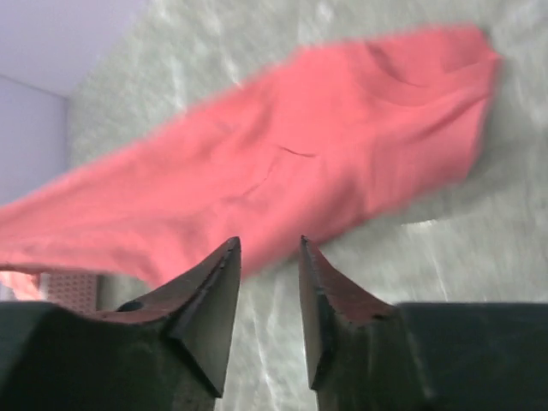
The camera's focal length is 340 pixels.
1. The spot at pixel x=208, y=44 closer than the spot at pixel x=57, y=134? (yes/no)
Yes.
2. Say the depth of the spot at pixel x=57, y=292. Use cm.
56.0
3. Is the spot at pixel x=462, y=160 nearer to the point the photo was taken from than the spot at pixel x=23, y=51? (yes/no)
Yes.
4. From where this photo was taken, how far away is the spot at pixel x=263, y=180? Use cm.
34.8
5. Distance of the spot at pixel x=206, y=312 from the lens? Use cm.
9.4
6. How far off is the spot at pixel x=57, y=292 from the spot at pixel x=462, y=160? Use cm.
62.5
